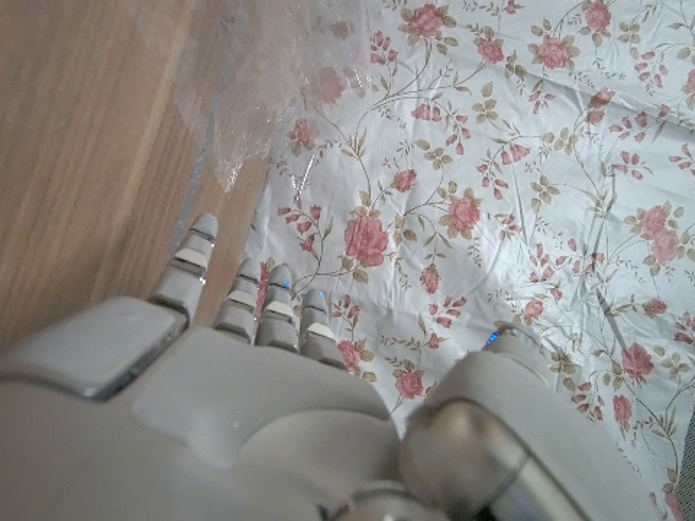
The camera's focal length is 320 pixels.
<question>Tell me the distance from the viewpoint to the spot at pixel x=196, y=94. Give it in m. Tell me briefly.</question>
<answer>The camera is 0.232 m from the spot at pixel x=196, y=94.</answer>
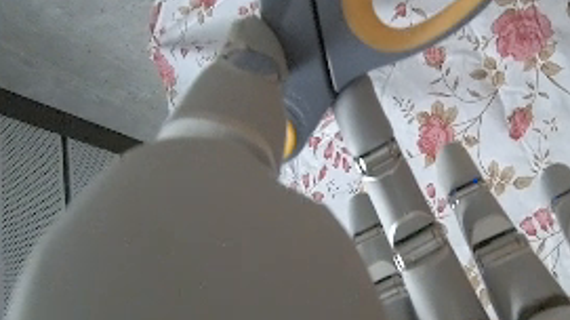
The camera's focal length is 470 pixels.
<question>Tell me the distance from the viewpoint to the spot at pixel x=66, y=51. Give it in m. Tell me briefly.</question>
<answer>The camera is 1.498 m from the spot at pixel x=66, y=51.</answer>
